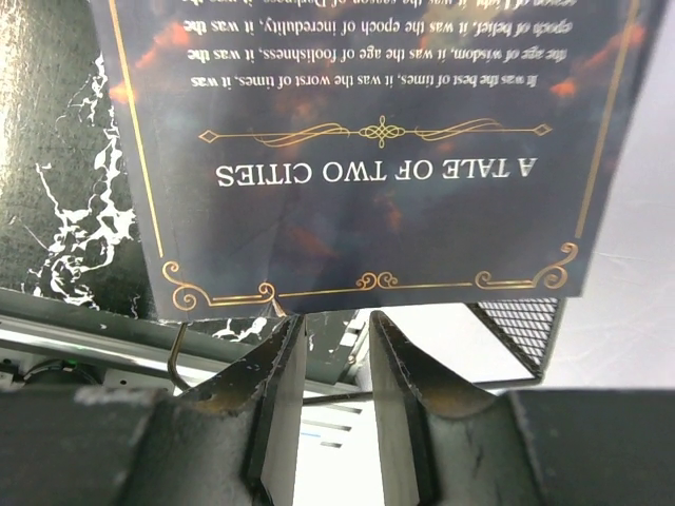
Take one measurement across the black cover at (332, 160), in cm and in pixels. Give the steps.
Real size ≈ 14.4 cm
Endpoints: (129, 160), (616, 160)
Apparent size = 616 - 129 = 487 px
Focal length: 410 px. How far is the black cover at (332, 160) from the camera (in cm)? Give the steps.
Depth = focal length × real size / apparent size = 410 × 14.4 / 487 = 12.1 cm
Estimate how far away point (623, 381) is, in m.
0.236
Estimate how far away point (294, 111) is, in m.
0.111
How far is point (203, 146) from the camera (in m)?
0.112
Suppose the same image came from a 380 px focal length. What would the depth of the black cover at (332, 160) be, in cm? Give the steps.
Depth = focal length × real size / apparent size = 380 × 14.4 / 487 = 11.2 cm
